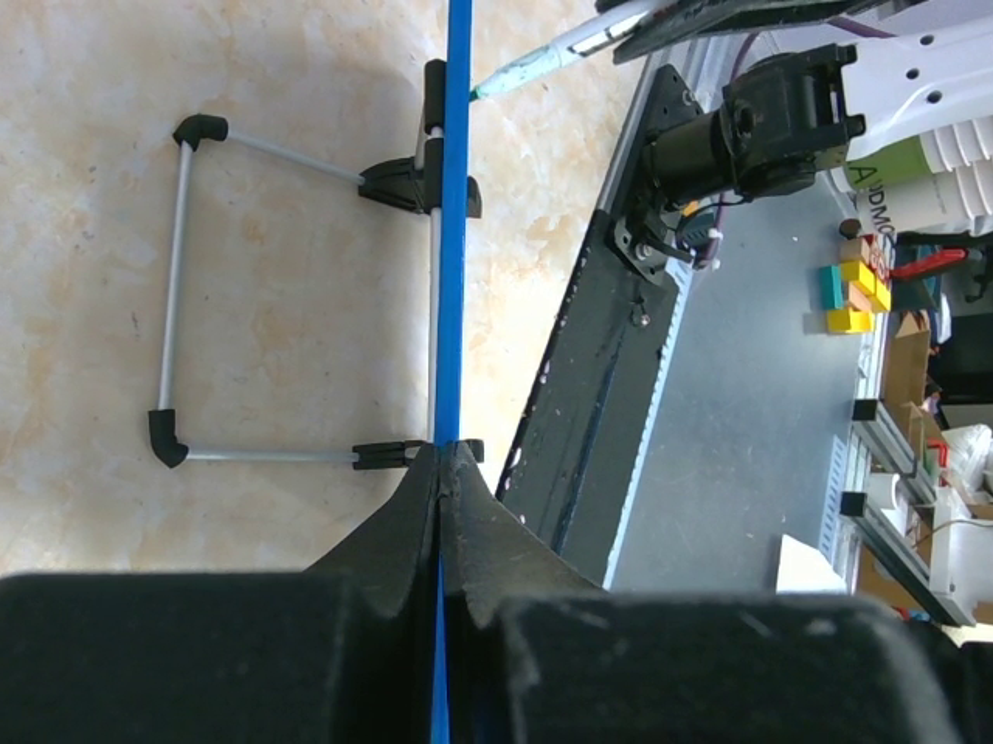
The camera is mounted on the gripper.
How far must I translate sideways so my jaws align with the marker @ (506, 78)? 2.1cm right to line up with the marker @ (506, 78).
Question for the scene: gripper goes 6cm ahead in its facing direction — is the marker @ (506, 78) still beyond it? Yes
